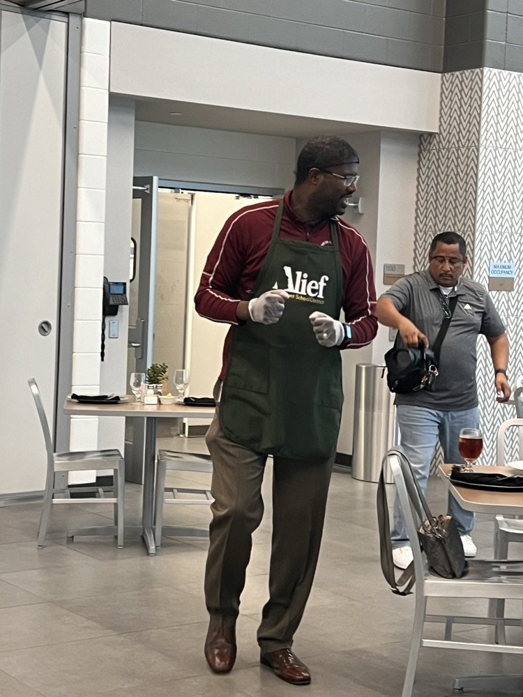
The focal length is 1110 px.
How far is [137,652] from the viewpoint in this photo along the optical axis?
4066 mm

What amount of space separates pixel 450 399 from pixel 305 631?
5.14ft

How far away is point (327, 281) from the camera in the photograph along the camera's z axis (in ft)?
12.3

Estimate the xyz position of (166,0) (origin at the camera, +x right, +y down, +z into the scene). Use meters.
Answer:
(-0.62, -2.27, 7.24)

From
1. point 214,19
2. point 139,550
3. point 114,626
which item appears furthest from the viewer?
point 214,19

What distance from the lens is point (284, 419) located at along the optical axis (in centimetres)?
367

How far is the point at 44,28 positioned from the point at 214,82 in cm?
125

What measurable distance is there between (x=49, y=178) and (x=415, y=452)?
2.91m

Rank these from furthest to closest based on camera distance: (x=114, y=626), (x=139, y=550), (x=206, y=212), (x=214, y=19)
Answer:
1. (x=206, y=212)
2. (x=214, y=19)
3. (x=139, y=550)
4. (x=114, y=626)

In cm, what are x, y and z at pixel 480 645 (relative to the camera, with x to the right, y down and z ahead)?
(64, 87, 328)

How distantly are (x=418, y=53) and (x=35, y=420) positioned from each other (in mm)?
4042

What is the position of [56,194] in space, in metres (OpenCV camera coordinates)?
(-1.26, -0.95, 6.88)

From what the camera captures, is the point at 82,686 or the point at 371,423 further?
the point at 371,423

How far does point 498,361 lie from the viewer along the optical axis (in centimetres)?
551

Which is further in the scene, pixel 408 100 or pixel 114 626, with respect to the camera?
pixel 408 100

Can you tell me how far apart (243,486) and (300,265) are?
76cm

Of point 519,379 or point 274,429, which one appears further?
point 519,379

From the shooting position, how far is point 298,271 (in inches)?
146

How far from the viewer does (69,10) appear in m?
6.84

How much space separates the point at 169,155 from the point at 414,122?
191 centimetres

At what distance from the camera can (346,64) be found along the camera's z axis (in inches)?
318

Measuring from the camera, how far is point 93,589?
16.2 feet

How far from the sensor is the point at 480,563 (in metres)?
3.60
